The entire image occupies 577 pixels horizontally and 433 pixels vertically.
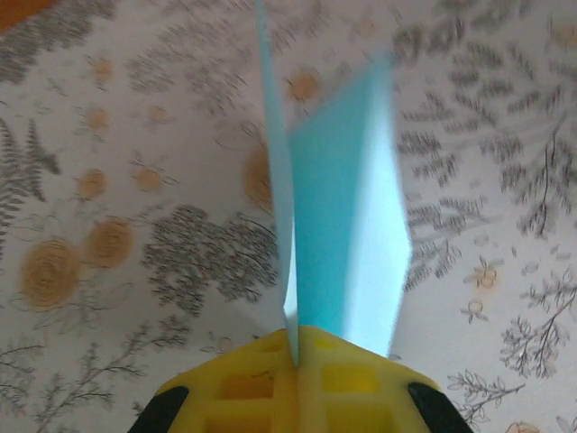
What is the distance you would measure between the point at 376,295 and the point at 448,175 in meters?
0.07

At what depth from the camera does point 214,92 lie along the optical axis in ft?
0.68

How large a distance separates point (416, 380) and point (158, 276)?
159 mm

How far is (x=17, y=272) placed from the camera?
208 millimetres

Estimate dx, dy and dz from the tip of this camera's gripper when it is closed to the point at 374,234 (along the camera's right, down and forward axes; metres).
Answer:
(0.033, -0.027, 0.053)

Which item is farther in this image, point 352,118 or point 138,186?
point 138,186

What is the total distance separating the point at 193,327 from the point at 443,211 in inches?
5.43

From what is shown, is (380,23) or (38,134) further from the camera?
(38,134)

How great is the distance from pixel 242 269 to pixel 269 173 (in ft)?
0.17

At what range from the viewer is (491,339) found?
6.07 inches

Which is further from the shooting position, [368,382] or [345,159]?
[345,159]

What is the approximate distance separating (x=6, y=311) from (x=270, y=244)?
16.3 centimetres

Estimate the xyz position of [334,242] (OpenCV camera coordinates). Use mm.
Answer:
(18, 11, 148)

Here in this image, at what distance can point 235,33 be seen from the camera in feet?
0.70

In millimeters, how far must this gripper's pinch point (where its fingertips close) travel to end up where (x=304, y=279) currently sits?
52

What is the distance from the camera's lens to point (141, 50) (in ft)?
0.74

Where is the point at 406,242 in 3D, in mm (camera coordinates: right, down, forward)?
(54, 12, 166)

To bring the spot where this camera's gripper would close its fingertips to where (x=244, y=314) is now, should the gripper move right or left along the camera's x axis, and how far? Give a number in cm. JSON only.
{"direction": "left", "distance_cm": 2.5}

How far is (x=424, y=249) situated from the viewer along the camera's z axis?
16.8 centimetres

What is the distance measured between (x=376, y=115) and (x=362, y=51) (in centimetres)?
5.0

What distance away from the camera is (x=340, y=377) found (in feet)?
0.24

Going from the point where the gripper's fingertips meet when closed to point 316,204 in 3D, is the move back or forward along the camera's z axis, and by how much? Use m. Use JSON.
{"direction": "forward", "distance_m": 0.059}

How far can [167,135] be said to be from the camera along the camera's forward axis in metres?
0.21

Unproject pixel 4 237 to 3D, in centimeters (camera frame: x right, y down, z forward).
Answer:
(-17.8, 1.3, 21.5)

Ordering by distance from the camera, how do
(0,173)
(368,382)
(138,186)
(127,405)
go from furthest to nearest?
(0,173)
(138,186)
(127,405)
(368,382)

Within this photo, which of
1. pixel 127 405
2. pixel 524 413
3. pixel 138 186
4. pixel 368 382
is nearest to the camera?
pixel 368 382

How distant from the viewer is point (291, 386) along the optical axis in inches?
2.50
